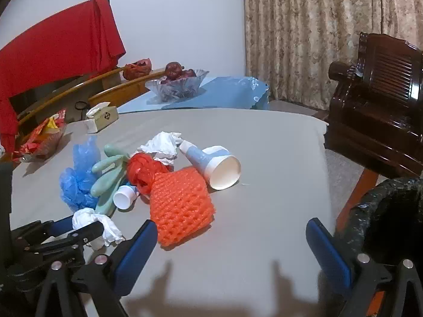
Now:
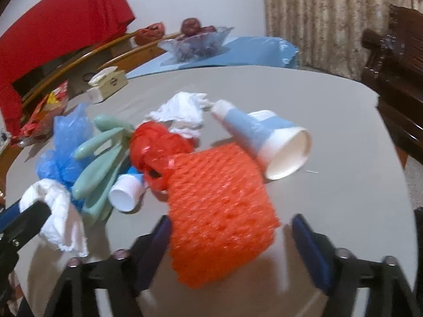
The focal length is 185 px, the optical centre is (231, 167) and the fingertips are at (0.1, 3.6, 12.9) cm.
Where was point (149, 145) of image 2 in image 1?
[141, 167]
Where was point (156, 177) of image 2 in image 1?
[144, 185]
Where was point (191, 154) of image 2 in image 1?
[167, 173]
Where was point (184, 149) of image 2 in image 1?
[162, 171]
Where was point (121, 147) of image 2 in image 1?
[122, 168]
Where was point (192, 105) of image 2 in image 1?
[170, 141]
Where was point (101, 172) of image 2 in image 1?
[108, 183]
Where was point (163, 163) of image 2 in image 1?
[149, 177]
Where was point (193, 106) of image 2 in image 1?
[170, 143]
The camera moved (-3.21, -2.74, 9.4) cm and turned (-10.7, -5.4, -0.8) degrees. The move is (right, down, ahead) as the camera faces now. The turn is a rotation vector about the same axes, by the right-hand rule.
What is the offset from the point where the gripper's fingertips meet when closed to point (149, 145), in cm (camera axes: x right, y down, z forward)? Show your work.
Match in image 1: (141, 167)
Lens distortion: too large to triangulate
Estimated depth ≈ 15.7 cm
Right of the camera ≈ -7.5 cm
Down from the camera ≈ -2.0 cm
From the fingertips = (right, down, depth) - fingertips = (-7.5, -2.0, 15.7) - (0.1, 3.6, 12.9) = (-7.6, -5.6, 2.8) cm
Would closing now pinch that exact spot? no
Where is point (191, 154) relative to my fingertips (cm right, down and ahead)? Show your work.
Match in image 1: (167, 173)
Lens distortion: too large to triangulate
Estimated depth ≈ 14.4 cm
Right of the camera = (x - centre x) * depth / focal length = (191 - 231) * 14.4 / 185 = -3.1 cm
Down from the camera = (y - centre y) * depth / focal length = (154 - 167) * 14.4 / 185 = -1.0 cm
From the fingertips = (right, down, depth) - fingertips = (-3.1, -1.0, 14.4) - (0.1, 3.6, 12.9) = (-3.2, -4.6, 1.5) cm
Would closing now pinch that exact spot? no
